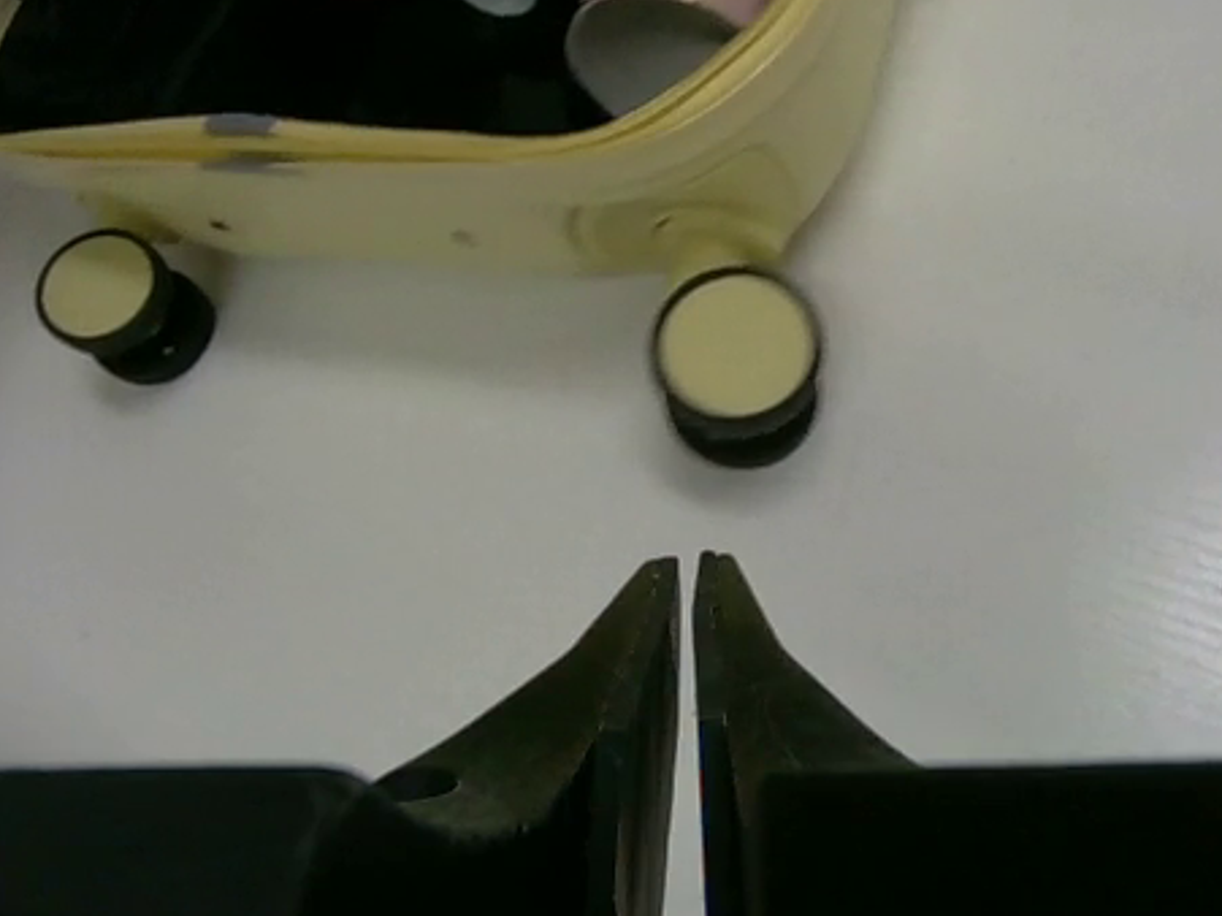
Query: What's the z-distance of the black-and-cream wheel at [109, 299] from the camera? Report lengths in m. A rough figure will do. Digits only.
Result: 0.43
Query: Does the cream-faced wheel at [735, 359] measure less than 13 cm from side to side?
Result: Yes.
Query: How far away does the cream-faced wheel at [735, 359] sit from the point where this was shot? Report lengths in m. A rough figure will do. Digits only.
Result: 0.33
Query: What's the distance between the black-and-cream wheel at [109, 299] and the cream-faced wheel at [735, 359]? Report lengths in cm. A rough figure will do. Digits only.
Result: 27
